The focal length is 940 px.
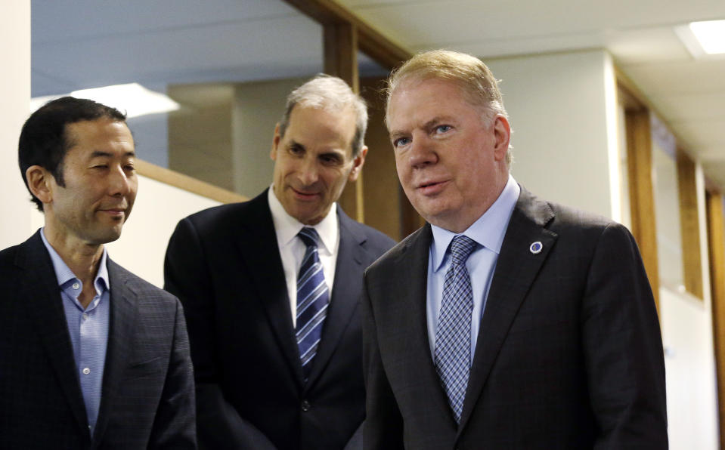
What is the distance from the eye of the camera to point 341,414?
2648 millimetres

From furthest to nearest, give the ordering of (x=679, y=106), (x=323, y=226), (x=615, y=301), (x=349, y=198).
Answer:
(x=679, y=106), (x=349, y=198), (x=323, y=226), (x=615, y=301)

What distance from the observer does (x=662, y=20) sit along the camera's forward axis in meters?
5.25

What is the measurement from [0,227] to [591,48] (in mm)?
4305

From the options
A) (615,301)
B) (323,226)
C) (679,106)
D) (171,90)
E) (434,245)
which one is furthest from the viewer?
(679,106)

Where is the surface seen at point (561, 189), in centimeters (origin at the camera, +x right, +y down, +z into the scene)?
(123, -22, 582)

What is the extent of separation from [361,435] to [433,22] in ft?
10.4

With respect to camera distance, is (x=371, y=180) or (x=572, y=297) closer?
(x=572, y=297)

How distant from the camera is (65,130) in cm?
219

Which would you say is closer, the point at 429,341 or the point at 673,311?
the point at 429,341

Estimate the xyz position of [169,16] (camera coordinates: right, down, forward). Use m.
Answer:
(-0.76, -0.82, 3.70)

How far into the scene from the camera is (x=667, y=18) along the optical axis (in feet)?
17.1

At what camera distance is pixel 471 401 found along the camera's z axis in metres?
1.89

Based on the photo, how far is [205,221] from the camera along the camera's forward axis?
2795 millimetres

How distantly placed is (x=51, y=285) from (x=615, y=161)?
4429mm

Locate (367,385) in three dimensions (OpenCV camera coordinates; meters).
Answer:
(0.01, 0.38, 2.22)

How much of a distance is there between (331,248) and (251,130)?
1.45 metres

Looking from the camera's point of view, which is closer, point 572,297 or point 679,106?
point 572,297

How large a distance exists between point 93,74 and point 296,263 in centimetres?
98

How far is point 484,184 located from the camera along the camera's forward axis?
2057 mm

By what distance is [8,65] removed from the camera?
2461mm

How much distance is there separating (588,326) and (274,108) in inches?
109

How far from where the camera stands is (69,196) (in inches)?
84.7
